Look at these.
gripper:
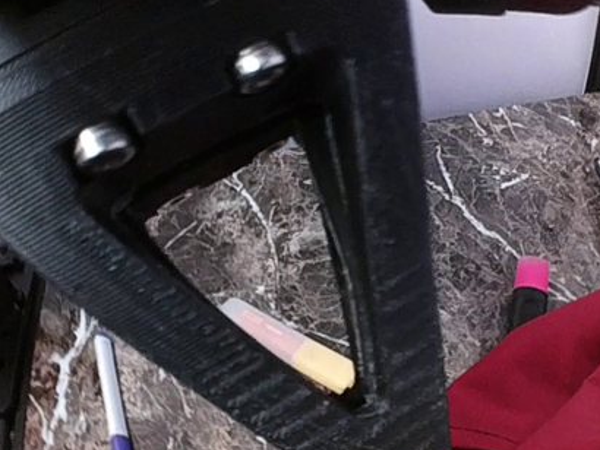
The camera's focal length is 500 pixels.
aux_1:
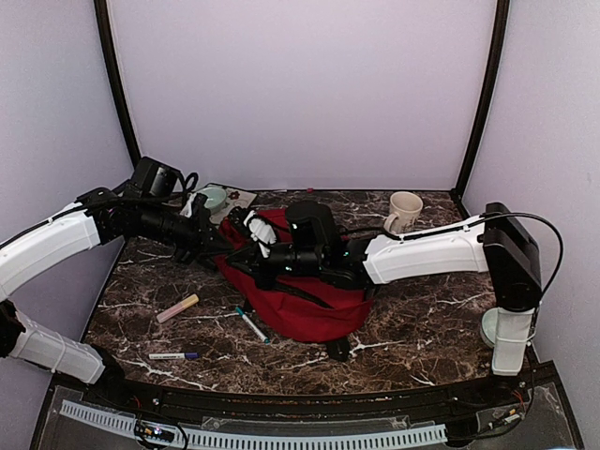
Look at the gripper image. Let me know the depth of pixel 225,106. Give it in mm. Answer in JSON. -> {"value_mm": 59}
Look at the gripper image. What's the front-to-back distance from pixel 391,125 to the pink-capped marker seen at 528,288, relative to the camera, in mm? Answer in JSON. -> {"value_mm": 281}
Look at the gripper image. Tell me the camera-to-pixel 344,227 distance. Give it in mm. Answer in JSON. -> {"value_mm": 70}
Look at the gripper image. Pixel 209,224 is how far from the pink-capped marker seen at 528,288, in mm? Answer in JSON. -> {"value_mm": 280}
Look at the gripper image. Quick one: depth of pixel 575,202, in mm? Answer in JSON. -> {"value_mm": 425}
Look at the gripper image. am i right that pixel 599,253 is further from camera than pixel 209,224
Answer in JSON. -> {"value": false}
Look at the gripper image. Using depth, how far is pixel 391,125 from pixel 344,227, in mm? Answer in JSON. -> {"value_mm": 16}
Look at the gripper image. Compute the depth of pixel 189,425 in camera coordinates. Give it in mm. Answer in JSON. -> {"value_mm": 307}
